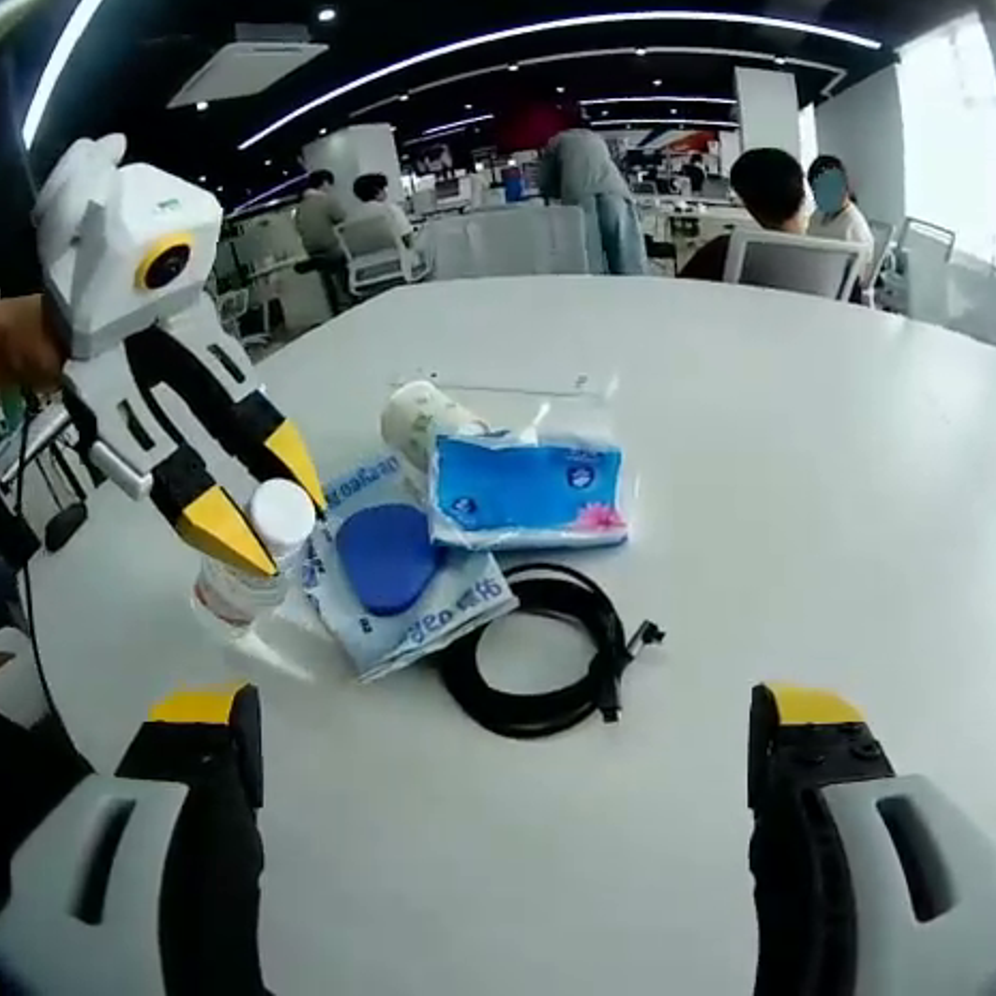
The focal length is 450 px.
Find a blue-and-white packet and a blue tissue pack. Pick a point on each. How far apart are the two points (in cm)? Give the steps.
Blue-and-white packet: pixel (468, 594), depth ~ 28.8 cm
Blue tissue pack: pixel (502, 491), depth ~ 32.6 cm
Difference across the image ~ 7.0 cm
Depth difference = 32.6 - 28.8 = 3.8 cm
Total distance = sqrt(difference across the image**2 + depth difference**2) = sqrt(7.0**2 + 3.8**2) = 8.0 cm
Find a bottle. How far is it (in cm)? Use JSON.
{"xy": [292, 530], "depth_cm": 19.2}
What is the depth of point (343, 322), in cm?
102.8
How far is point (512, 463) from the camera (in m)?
0.327
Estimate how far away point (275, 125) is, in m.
4.007
